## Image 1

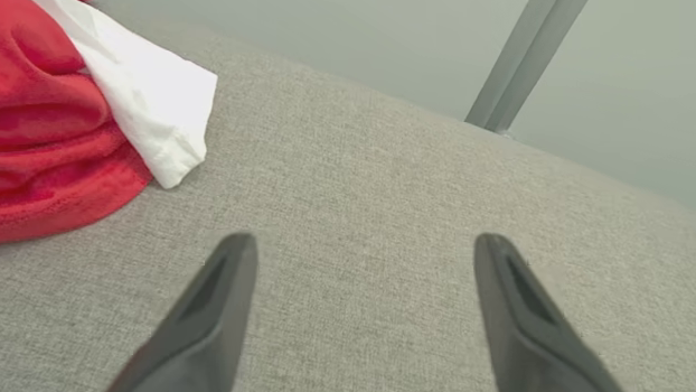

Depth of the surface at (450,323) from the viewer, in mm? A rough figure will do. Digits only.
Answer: 252
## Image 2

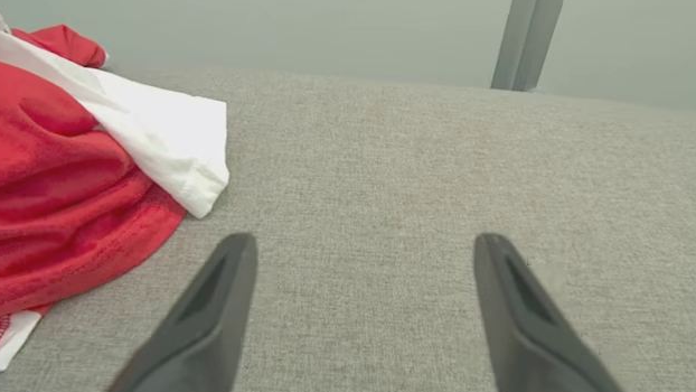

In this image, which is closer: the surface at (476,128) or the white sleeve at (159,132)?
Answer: white sleeve at (159,132)
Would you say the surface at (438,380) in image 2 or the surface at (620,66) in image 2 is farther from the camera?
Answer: surface at (620,66) in image 2
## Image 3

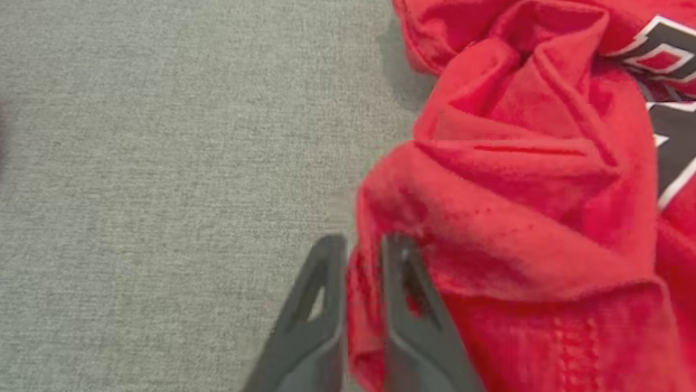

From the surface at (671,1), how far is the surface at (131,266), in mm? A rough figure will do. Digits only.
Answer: 252
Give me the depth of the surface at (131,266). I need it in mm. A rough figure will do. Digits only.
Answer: 181
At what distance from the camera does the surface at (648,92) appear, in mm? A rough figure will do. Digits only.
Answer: 190
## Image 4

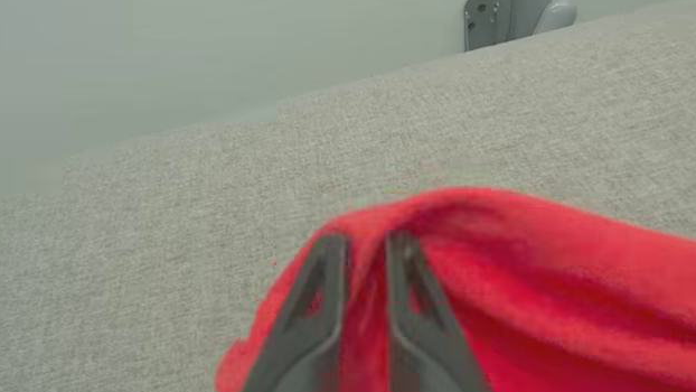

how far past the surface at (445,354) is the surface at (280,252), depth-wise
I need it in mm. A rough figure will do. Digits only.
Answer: 133
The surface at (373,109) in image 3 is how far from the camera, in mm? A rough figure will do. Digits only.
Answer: 223
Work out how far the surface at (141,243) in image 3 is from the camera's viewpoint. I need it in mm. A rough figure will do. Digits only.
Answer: 186
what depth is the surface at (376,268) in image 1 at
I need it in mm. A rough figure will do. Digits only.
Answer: 264
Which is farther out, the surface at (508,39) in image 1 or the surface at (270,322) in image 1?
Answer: surface at (508,39) in image 1
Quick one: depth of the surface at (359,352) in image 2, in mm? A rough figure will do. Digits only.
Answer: 213
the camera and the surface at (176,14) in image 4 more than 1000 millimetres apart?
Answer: No.
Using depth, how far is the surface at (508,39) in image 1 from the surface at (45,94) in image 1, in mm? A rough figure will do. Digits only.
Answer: 632
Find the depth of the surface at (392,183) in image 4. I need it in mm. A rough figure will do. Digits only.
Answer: 225
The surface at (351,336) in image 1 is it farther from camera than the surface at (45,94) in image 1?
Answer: Yes.
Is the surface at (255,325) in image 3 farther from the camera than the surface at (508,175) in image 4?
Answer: No.
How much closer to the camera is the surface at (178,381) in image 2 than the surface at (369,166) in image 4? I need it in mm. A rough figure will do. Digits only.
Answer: 163
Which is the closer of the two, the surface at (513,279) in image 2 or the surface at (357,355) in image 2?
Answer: surface at (513,279) in image 2
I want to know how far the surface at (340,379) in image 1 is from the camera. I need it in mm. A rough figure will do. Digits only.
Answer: 211
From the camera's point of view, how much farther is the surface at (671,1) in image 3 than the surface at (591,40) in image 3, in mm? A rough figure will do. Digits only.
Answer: 72
